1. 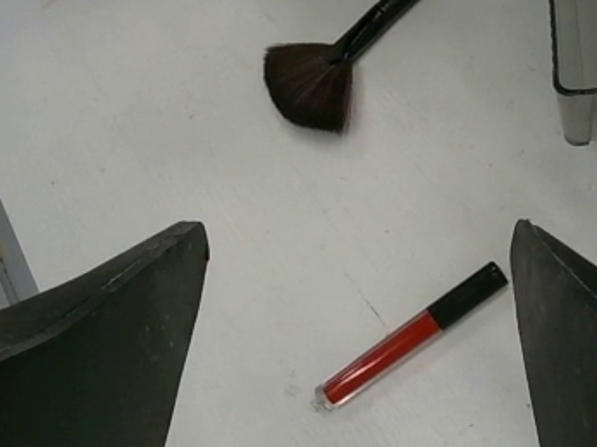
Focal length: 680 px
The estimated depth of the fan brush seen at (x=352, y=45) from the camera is 38 centimeters.
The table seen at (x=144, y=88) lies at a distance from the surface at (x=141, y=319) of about 35 centimeters.
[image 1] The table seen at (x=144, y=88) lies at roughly 44 centimeters from the camera.
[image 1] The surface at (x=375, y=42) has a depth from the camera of 38 centimeters.
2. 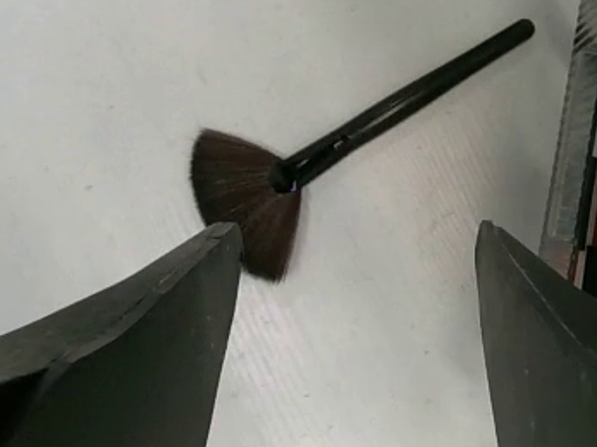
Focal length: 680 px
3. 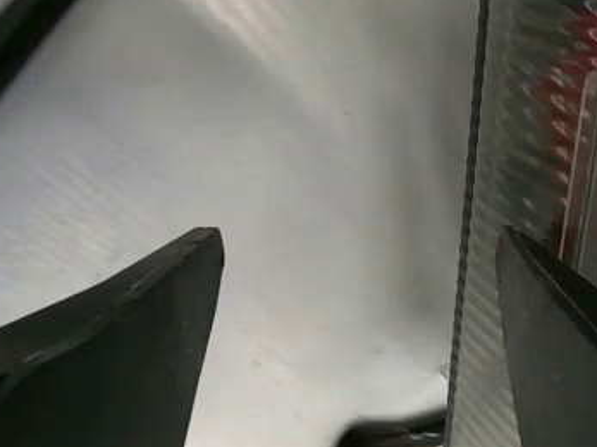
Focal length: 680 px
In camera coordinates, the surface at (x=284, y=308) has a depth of 24 centimeters.
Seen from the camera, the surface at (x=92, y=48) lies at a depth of 18 centimeters.
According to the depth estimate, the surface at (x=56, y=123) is 18 centimeters from the camera.
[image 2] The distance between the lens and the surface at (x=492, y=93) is 33 centimeters.
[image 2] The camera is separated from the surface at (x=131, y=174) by 35 centimeters.
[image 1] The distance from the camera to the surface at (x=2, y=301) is 44 centimeters.
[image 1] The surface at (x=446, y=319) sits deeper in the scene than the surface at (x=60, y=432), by 22 centimeters.
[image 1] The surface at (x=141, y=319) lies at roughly 12 centimeters from the camera.
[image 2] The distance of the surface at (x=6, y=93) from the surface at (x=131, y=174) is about 8 centimeters.
